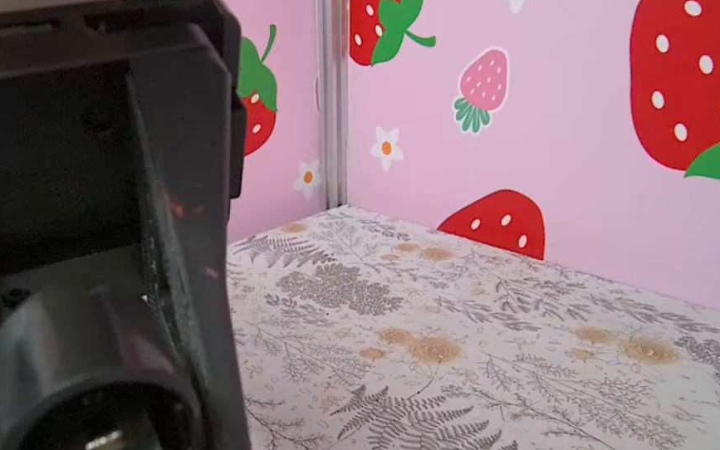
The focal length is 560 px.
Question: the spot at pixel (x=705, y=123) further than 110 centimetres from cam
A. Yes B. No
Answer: B

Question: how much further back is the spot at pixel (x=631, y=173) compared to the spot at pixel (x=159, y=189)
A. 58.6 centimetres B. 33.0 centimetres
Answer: A

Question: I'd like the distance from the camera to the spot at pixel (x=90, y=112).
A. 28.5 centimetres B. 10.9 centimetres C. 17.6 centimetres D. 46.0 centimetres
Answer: B

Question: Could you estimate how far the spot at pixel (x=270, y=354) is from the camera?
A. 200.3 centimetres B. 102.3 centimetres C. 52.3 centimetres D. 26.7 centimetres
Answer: C

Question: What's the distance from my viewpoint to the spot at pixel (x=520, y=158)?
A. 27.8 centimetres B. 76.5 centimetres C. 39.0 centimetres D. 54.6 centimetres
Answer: B

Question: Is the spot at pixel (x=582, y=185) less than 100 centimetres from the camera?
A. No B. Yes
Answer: B

